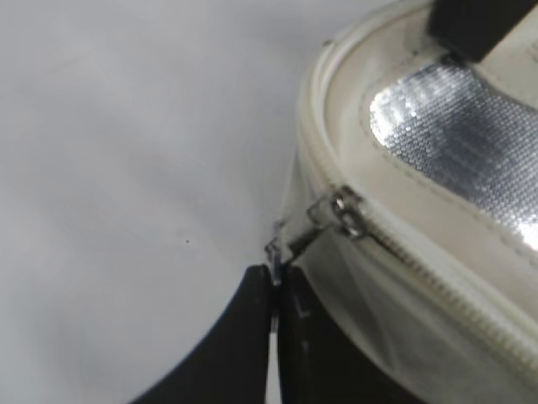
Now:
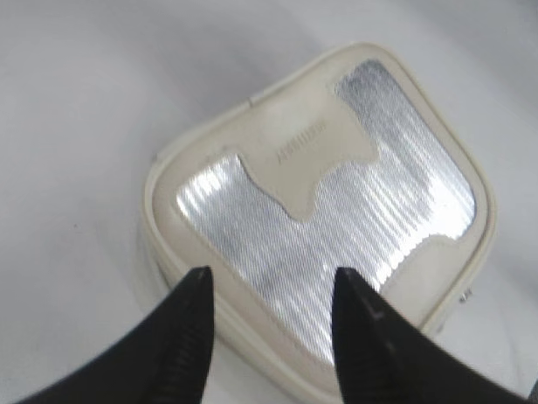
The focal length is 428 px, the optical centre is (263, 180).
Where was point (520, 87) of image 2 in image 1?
out of view
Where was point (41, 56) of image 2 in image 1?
[122, 34]
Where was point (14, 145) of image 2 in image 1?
[103, 144]
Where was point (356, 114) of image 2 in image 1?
out of view
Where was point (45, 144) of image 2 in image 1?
[140, 138]
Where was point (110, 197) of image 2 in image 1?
[228, 196]
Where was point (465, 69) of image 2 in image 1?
out of view
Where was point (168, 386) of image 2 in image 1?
on the gripper
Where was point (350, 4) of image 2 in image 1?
out of view
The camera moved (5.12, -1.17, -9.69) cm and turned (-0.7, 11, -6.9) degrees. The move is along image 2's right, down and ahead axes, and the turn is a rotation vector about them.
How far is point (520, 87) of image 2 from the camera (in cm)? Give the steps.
In image 1: out of view, so can't triangulate
Depth ≈ 52.6 cm
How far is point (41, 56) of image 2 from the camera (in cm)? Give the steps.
In image 1: (122, 34)
Lens distortion: small
Corrected for the turn = (122, 34) rotated by (0.7, -11, 6.9) degrees = (44, -7)
Shift in y = -7 - 56 = -63 px
Pixels from centre = -7 - 180 = -187 px
Depth = (focal length × move down - pixels from centre × move ahead) / shift = (428 × (-1.17) - (-187) × (-9.69)) / (-63) = (-500.76 - 1812.03) / (-63) = -2312.79 / (-63) = 36.7 cm
